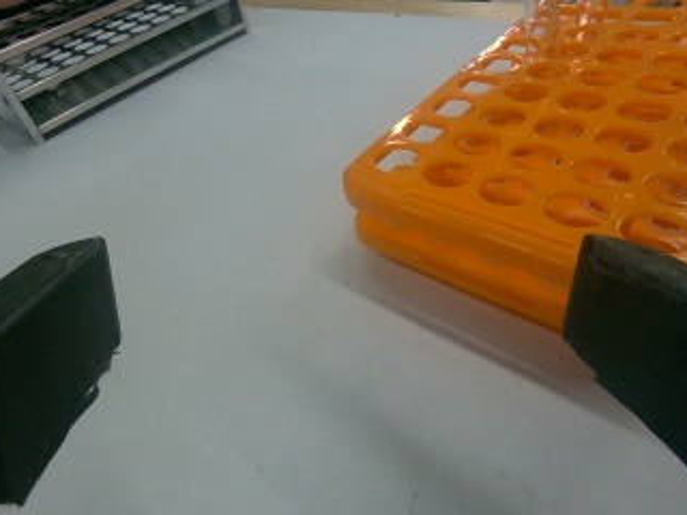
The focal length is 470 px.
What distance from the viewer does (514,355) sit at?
0.175 meters

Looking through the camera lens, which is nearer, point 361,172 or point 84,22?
point 361,172

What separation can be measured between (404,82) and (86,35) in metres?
0.275

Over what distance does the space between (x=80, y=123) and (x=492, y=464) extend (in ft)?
1.323

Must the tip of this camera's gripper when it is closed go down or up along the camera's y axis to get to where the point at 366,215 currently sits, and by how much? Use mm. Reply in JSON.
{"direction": "up", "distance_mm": 24}

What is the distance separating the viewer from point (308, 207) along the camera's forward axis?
25.6cm

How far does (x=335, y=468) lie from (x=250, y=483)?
0.095 ft

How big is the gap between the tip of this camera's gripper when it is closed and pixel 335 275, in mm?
103

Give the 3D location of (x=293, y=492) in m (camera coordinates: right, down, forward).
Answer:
(-0.016, 0.075, 0.148)

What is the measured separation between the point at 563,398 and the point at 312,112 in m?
0.249

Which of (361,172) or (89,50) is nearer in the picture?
(361,172)

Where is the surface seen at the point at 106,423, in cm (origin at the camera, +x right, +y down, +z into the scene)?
(-9.2, 6.5, 17.4)

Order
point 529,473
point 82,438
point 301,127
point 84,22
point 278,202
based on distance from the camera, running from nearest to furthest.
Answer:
point 529,473 < point 82,438 < point 278,202 < point 301,127 < point 84,22

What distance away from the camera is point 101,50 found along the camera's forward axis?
380 millimetres

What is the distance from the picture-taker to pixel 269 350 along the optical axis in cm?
19.0

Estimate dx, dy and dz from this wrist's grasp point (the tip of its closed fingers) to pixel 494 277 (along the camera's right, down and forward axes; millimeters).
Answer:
(54, 1, 59)

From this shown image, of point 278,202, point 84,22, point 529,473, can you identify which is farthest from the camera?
point 84,22

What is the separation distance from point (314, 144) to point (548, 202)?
0.175m

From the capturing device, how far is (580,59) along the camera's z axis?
0.736ft

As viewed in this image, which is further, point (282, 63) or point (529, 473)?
point (282, 63)

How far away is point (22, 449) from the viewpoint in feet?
0.195

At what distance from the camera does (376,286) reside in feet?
0.683

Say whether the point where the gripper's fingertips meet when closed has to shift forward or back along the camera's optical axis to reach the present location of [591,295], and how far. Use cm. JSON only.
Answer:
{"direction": "back", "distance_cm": 2.9}

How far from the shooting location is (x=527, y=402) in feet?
0.531

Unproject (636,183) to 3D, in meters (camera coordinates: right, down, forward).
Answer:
(0.095, -0.024, 0.159)

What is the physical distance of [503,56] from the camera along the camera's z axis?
0.241m

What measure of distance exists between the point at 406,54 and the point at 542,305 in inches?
11.11
